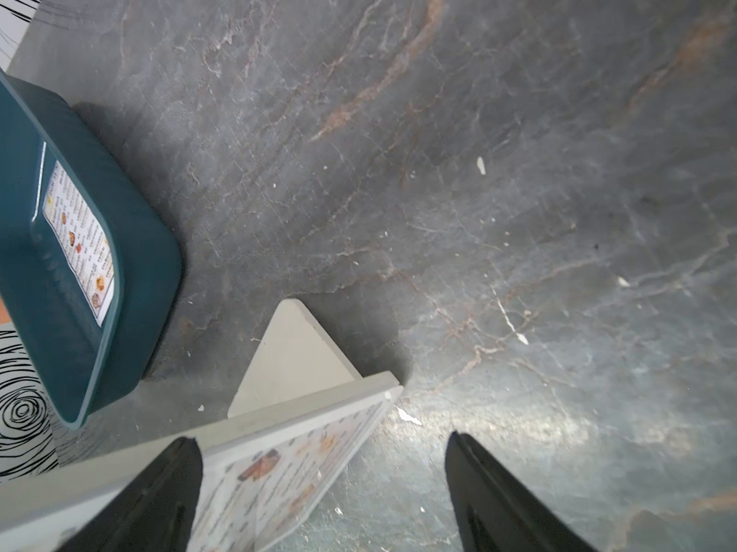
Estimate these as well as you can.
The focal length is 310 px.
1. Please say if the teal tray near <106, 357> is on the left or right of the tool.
Left.
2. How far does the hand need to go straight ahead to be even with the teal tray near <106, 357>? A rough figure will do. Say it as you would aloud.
One hundred forty-nine millimetres.
